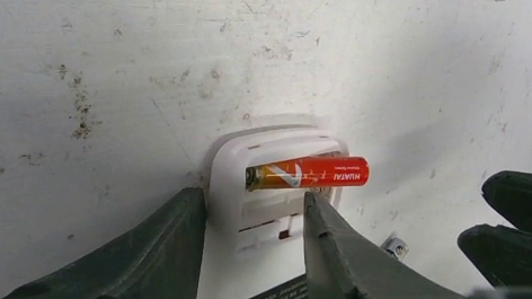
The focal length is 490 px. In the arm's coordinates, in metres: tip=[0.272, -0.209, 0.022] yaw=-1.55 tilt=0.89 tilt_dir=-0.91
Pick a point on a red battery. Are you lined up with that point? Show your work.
Red battery: at (308, 173)
Spot straight below the gripper: (250, 197)
Offset right in the picture: about 0.019 m
Offset up in the picture: about 0.004 m
Picture right, in the arm's axes = (cos(yaw), sin(yaw)) = (cos(-1.55), sin(-1.55)) = (0.021, -1.000)
Picture up, in the arm's axes = (-sin(yaw), cos(yaw)) = (1.000, 0.021)
Move = offset right * picture right + offset up * picture up = 0.019 * (0.021, -1.000) + 0.004 * (1.000, 0.021) = (0.004, -0.019) m
Target = tip + move = (0.272, -0.209) + (0.004, -0.019) = (0.276, -0.228) m
Length of the move = sqrt(0.004^2 + (-0.019)^2) = 0.019 m
Lined up (within 0.02 m)? 0.019 < 0.02, so yes
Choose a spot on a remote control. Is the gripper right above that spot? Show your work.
Remote control: at (240, 261)
Spot straight below the gripper: (250, 197)
Offset right in the picture: about -0.005 m
Offset up in the picture: about -0.021 m
Picture right, in the arm's axes = (cos(yaw), sin(yaw)) = (cos(-1.55), sin(-1.55)) = (0.021, -1.000)
Picture up, in the arm's axes = (-sin(yaw), cos(yaw)) = (1.000, 0.021)
Move = offset right * picture right + offset up * picture up = -0.005 * (0.021, -1.000) + (-0.021) * (1.000, 0.021) = (-0.021, 0.005) m
Target = tip + move = (0.272, -0.209) + (-0.021, 0.005) = (0.251, -0.204) m
Length of the move = sqrt((-0.021)^2 + 0.005^2) = 0.022 m
Lined up (within 0.02 m)? 0.022 >= 0.02, so no
